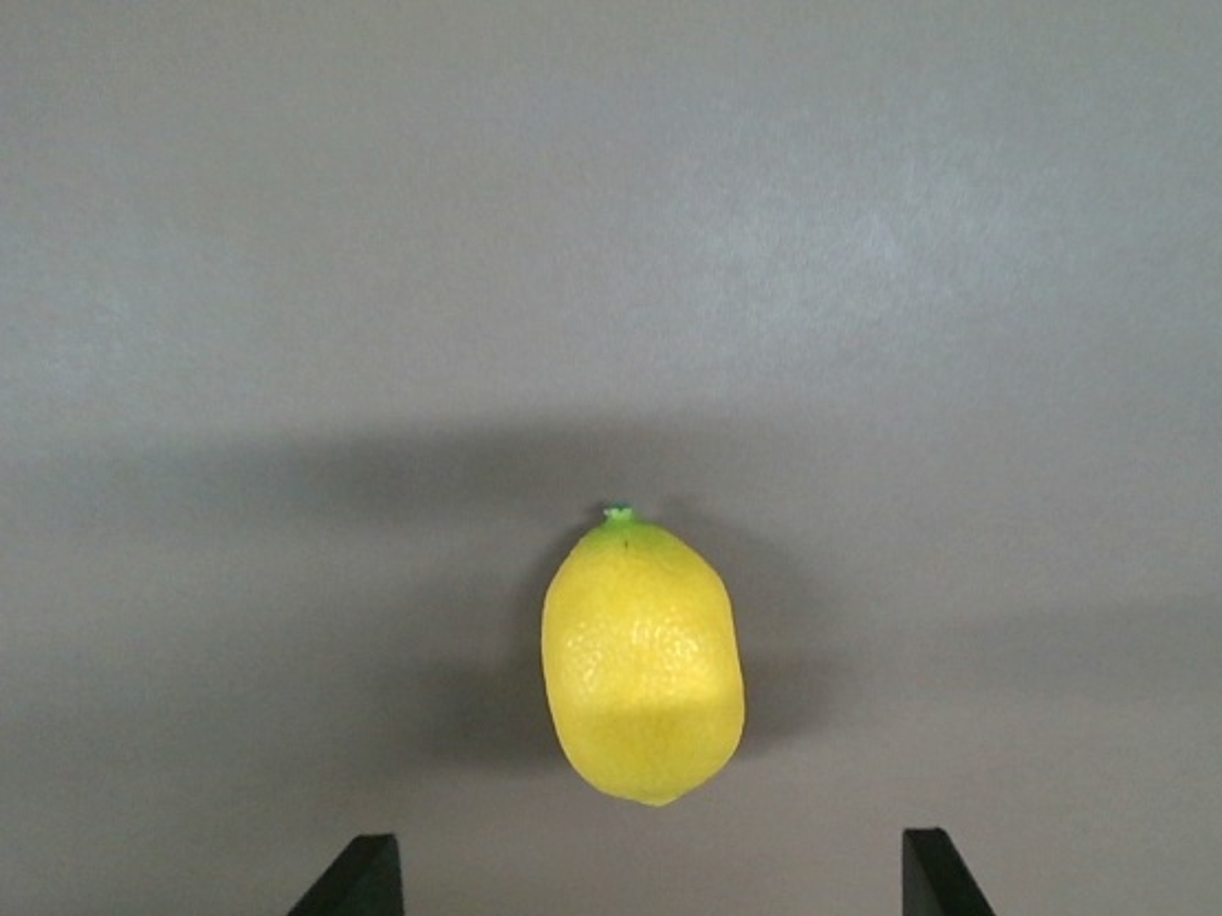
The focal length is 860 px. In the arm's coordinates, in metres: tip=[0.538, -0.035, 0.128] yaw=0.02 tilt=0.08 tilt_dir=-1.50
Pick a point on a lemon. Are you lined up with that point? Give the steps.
Lemon: at (641, 659)
Going straight down, the gripper lands at: (667, 692)
Offset right in the picture ~ -0.007 m
Offset up in the picture ~ 0.009 m
Picture right, in the arm's axes = (cos(yaw), sin(yaw)) = (cos(0.02), sin(0.02)) = (1.000, 0.020)
Picture up, in the arm's axes = (-sin(yaw), cos(yaw)) = (-0.020, 1.000)
Move = offset right * picture right + offset up * picture up = -0.007 * (1.000, 0.020) + 0.009 * (-0.020, 1.000) = (-0.007, 0.009) m
Goal = tip + move = (0.538, -0.035) + (-0.007, 0.009) = (0.531, -0.026) m
Length of the move = sqrt((-0.007)**2 + 0.009**2) = 0.011 m
Lined up (within 0.02 m)? 0.011 < 0.02, so yes
